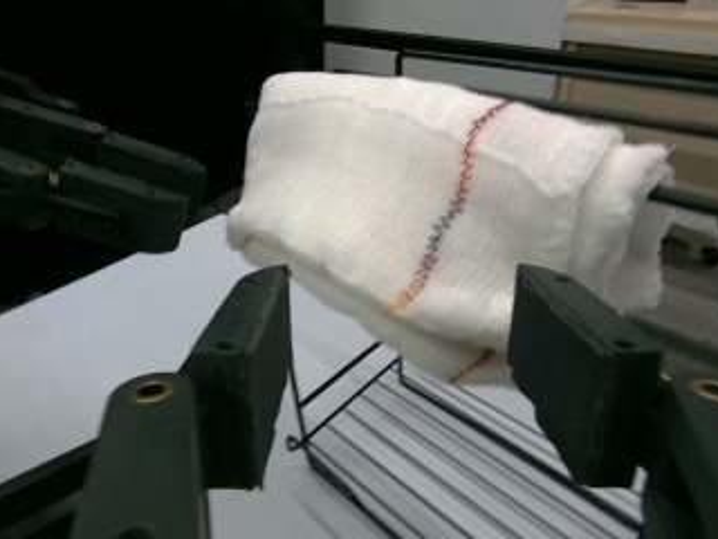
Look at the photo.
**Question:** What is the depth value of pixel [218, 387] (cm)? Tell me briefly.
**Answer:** Judging by eye, pixel [218, 387] is 7.1 cm from the camera.

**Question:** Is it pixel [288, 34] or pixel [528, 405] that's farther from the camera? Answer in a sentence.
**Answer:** Between pixel [288, 34] and pixel [528, 405], the more distant from the lens is pixel [288, 34].

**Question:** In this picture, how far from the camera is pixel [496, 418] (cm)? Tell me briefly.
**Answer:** Pixel [496, 418] sits 38.1 cm from the camera.

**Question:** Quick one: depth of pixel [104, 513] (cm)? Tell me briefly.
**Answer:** Pixel [104, 513] lies at roughly 4.8 cm from the camera.

